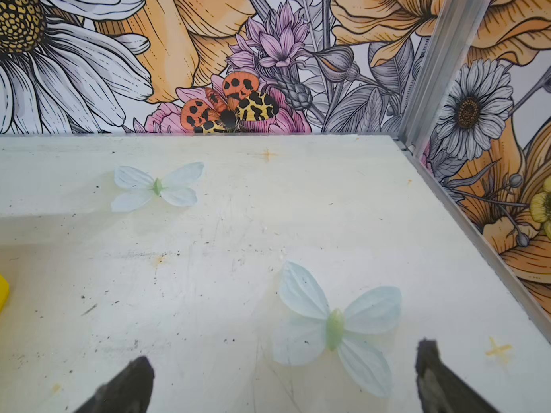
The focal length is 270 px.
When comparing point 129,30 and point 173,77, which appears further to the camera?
point 173,77

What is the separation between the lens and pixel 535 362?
18.9 centimetres

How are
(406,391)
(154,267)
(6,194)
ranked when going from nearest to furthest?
(406,391)
(154,267)
(6,194)

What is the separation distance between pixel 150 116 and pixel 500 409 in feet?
1.653

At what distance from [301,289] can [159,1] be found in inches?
14.28

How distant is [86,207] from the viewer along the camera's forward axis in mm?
285

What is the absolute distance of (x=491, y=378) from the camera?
0.590ft

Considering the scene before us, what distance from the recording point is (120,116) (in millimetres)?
429

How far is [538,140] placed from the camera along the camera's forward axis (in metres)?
0.278

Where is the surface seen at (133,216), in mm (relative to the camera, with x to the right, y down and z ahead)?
(-144, 10, 279)

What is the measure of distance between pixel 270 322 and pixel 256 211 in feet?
0.383

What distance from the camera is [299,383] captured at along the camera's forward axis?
175 millimetres

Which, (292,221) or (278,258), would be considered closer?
(278,258)

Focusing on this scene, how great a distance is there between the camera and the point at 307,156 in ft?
1.178

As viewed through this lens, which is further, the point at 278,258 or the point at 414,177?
the point at 414,177

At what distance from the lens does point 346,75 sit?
417mm

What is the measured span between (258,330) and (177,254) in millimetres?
100

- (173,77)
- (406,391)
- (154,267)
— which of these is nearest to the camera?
(406,391)

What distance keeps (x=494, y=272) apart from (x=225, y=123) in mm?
401

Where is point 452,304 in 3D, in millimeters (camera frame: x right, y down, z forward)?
(150, 78, 219)

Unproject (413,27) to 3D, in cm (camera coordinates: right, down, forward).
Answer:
(20.0, -24.1, 38.3)

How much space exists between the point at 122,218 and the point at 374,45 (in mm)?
399

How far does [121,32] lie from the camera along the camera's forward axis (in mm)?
358
